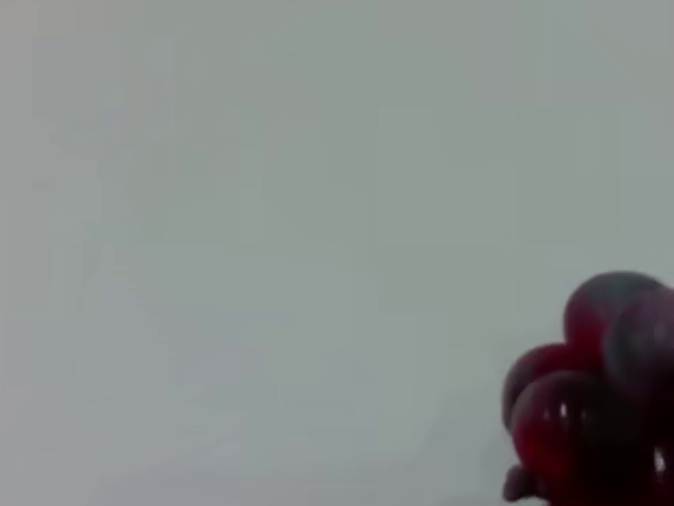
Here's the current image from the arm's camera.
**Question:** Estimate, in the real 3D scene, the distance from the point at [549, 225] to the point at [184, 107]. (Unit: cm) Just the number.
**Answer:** 12.5

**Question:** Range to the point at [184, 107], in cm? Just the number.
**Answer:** 37.8

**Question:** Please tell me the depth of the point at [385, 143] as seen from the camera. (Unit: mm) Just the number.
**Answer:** 340

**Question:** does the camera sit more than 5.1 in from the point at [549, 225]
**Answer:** Yes.

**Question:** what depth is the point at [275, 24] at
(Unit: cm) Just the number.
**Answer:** 40.0

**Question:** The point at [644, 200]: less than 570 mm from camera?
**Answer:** Yes.

